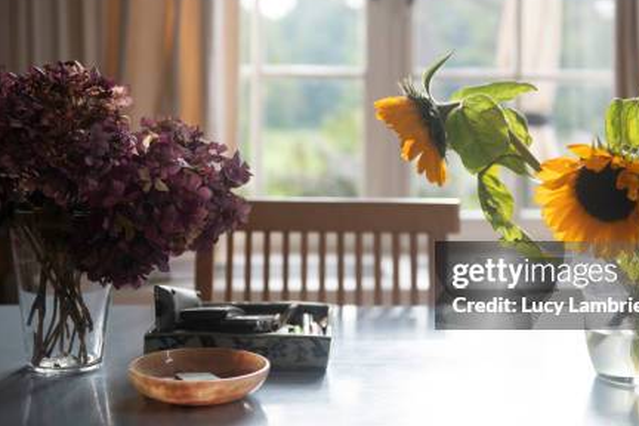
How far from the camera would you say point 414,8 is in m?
3.01

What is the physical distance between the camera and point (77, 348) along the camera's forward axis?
1245 millimetres

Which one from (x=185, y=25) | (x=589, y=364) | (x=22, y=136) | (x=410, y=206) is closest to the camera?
(x=22, y=136)

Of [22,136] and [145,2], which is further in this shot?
[145,2]

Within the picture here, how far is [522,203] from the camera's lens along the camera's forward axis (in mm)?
3097

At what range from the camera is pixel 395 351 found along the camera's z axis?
1.36 meters

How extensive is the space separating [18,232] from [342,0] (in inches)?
79.7

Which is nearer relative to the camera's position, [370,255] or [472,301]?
[472,301]

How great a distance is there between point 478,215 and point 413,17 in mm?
686

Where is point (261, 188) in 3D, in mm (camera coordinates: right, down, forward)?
(-193, -81, 3082)

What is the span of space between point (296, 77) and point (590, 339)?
6.64 feet

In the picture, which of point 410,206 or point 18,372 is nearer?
point 18,372

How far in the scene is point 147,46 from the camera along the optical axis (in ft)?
9.30

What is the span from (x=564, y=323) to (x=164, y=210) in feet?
2.67

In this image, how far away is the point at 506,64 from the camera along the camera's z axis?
304cm

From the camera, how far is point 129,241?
112cm

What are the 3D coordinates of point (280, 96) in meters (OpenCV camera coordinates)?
(-0.13, -0.38, 3.07)

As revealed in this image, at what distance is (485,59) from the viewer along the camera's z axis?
3.06 metres

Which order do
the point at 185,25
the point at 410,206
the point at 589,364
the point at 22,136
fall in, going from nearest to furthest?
the point at 22,136 → the point at 589,364 → the point at 410,206 → the point at 185,25

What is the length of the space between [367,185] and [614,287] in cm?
198

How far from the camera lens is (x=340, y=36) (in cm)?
305

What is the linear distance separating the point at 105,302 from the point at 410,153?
1.52 feet

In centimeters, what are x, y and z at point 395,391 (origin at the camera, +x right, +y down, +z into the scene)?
(10, 22, 117)
